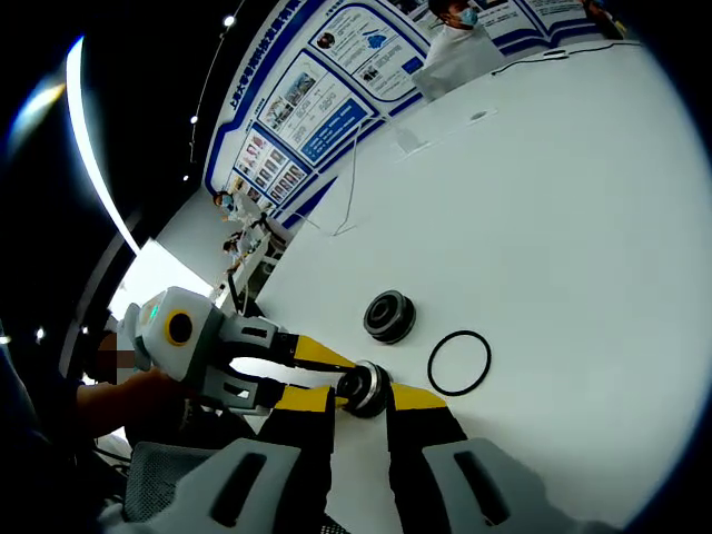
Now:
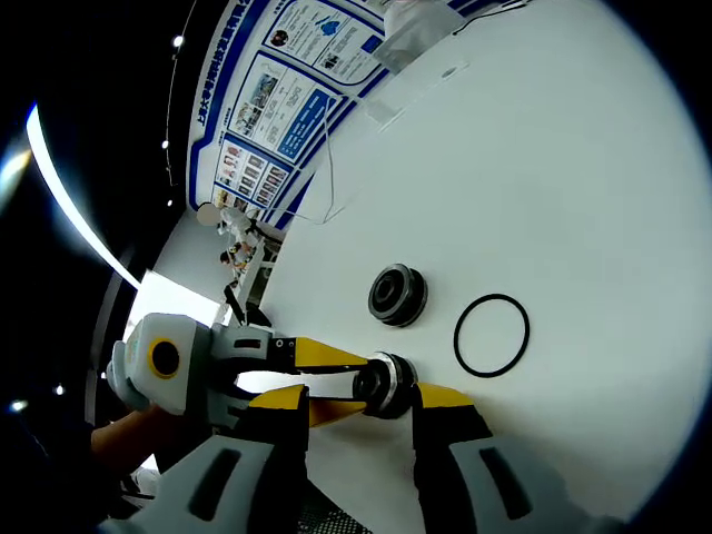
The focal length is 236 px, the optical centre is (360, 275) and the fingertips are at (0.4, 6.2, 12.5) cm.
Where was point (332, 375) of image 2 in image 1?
[322, 372]
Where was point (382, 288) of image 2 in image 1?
[377, 309]
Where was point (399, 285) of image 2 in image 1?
[393, 309]
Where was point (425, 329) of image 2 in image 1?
[407, 349]
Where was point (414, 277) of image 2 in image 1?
[406, 304]
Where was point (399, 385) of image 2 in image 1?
[377, 391]
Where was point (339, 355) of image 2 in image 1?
[334, 357]
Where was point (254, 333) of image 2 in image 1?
[261, 323]
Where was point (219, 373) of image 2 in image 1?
[221, 352]
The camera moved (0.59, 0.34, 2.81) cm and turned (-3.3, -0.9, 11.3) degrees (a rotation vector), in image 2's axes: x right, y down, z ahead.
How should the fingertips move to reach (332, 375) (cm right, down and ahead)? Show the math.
Match in image 1: (322, 372)
Lens distortion: too large to triangulate
Estimated depth ~ 20.1 cm
Right of the camera ~ -2.6 cm
Down from the camera ~ 9.1 cm
From the fingertips = (right, down, depth) - fingertips = (-2.6, 9.1, 20.1) - (0.4, 6.2, 12.5) = (-3.0, 2.9, 7.6) cm
Between the fingers? no
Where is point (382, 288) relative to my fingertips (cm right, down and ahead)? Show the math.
Match in image 1: (377, 309)
Lens distortion: small
Without the rotation = (377, 309) rotated by (3.3, 0.9, -11.3) degrees = (386, 291)
Disparity in x = 386 - 382 = 4 px, too small to triangulate
Estimated depth ~ 16.1 cm
Right of the camera = (x - centre x) * depth / focal length = (382 - 360) * 16.1 / 236 = 1.5 cm
Down from the camera = (y - centre y) * depth / focal length = (288 - 275) * 16.1 / 236 = 0.9 cm
From the fingertips = (right, down, depth) - fingertips = (1.5, 0.9, 16.1) - (0.4, 6.2, 12.5) = (1.1, -5.3, 3.6) cm
Between the fingers? no
